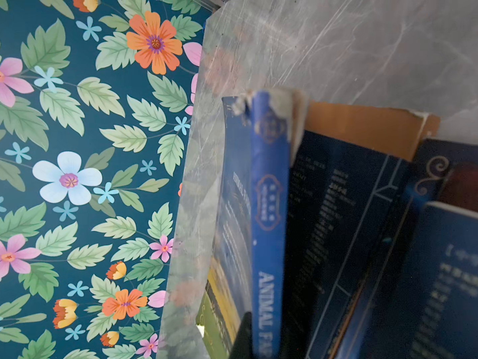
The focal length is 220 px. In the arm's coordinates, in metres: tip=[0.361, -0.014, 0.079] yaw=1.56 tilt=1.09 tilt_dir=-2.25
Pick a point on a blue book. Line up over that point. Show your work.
Blue book: pixel (472, 337)
Where the gripper would land: (339, 301)
Gap right in the picture ≈ 0.055 m
Gap up in the picture ≈ 0.003 m
Picture right, in the arm's axes = (cos(yaw), sin(yaw)) = (cos(1.56), sin(1.56)) = (0.011, 1.000)
Picture up, in the arm's axes = (-sin(yaw), cos(yaw)) = (-1.000, 0.011)
Move = gap right · picture right + gap up · picture up = 0.055 · (0.011, 1.000) + 0.003 · (-1.000, 0.011) = (-0.002, 0.055) m
New position = tip + move = (0.361, -0.014) + (-0.002, 0.055) = (0.359, 0.041) m
Length of the move = √((-0.002)² + 0.055²) = 0.055 m
Lined up to begin with (within 0.02 m)? 0.055 ≥ 0.02, so no
